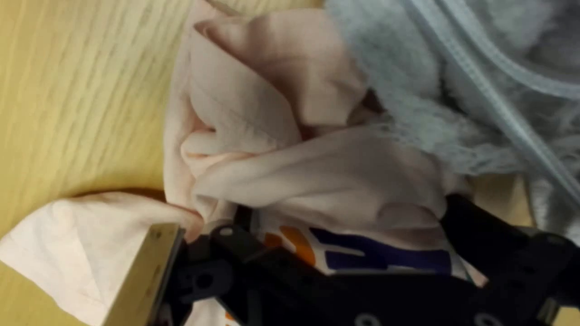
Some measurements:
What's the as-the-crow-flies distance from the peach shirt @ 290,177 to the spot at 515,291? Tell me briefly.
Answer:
They're about 7.9 centimetres apart.
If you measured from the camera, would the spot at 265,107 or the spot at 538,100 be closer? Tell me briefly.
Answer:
The spot at 538,100.
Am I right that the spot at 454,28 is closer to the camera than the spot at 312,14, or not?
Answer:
Yes
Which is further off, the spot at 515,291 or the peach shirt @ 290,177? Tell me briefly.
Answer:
Farther: the peach shirt @ 290,177
